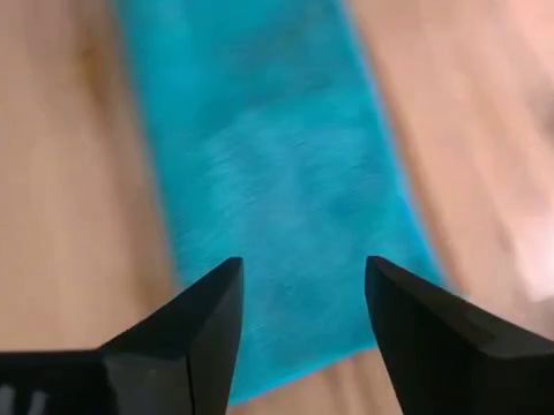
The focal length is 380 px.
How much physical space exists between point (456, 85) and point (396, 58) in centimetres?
4.8

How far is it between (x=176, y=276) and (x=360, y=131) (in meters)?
0.143

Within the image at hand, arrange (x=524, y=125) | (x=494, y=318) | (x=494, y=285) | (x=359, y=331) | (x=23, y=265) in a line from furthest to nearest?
(x=524, y=125), (x=494, y=285), (x=359, y=331), (x=23, y=265), (x=494, y=318)

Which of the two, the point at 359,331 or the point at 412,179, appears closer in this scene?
the point at 359,331

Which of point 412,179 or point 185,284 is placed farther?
point 412,179

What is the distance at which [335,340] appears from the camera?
0.207m

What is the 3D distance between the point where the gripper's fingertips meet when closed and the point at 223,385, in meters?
0.041

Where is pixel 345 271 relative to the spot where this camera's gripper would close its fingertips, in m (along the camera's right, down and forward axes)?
(0.031, 0.018, 0.108)

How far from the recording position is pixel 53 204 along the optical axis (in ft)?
0.629

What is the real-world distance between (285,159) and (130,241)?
9.9 cm

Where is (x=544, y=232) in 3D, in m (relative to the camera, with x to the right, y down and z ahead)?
(0.181, 0.017, 0.254)

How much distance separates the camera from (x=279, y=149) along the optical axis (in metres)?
0.226

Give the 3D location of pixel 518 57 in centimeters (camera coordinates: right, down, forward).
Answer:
(18.5, -11.5, 28.6)

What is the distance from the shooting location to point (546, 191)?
0.263 meters

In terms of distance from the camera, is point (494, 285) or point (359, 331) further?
point (494, 285)

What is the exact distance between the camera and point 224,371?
3.19 inches

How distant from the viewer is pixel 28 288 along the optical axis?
0.181 m

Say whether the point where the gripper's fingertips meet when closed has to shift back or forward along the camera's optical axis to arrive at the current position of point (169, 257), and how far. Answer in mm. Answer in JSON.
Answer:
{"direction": "forward", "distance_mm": 89}

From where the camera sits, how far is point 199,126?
0.219 meters

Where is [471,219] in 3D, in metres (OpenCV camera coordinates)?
(0.126, 0.008, 0.244)

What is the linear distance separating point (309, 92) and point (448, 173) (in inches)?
4.16

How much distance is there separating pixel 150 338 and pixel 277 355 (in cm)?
15.1

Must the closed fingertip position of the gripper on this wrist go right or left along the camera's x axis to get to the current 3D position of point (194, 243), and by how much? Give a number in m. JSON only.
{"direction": "left", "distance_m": 0.054}

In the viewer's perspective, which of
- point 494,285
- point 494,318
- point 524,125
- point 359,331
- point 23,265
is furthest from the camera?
point 524,125

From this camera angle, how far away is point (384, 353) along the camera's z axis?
92mm

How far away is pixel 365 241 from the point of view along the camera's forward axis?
225 millimetres

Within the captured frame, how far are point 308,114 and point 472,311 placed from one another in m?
0.183
